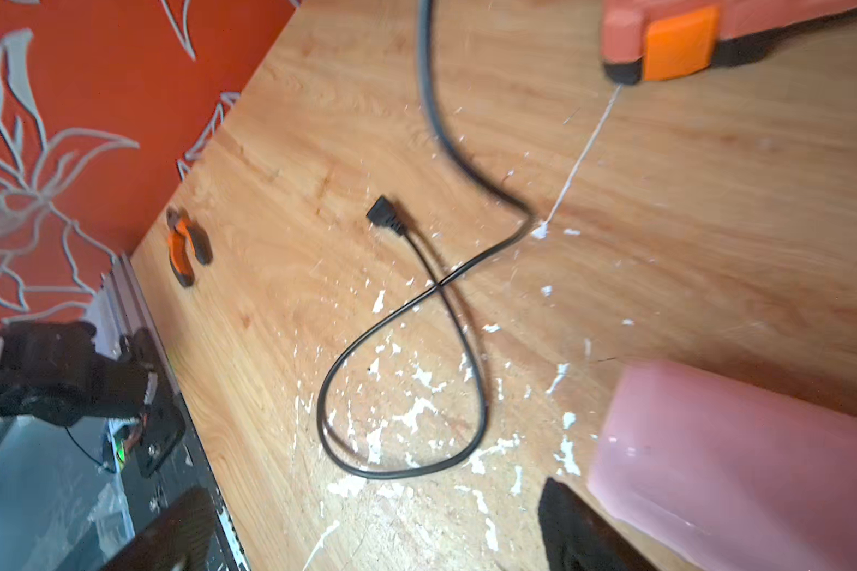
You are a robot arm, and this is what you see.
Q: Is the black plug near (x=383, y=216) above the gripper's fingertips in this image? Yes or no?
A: yes
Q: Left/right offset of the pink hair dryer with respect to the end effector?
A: right 13.5 centimetres
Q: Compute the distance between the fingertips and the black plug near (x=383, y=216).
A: 28.1 centimetres
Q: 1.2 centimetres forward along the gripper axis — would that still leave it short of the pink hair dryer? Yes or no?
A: yes
